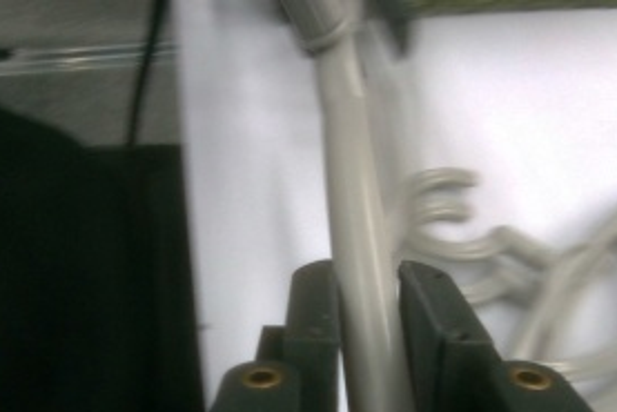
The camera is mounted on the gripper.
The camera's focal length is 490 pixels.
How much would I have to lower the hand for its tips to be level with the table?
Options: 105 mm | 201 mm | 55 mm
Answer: 105 mm
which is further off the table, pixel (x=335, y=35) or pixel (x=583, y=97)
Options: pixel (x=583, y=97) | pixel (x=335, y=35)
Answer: pixel (x=335, y=35)
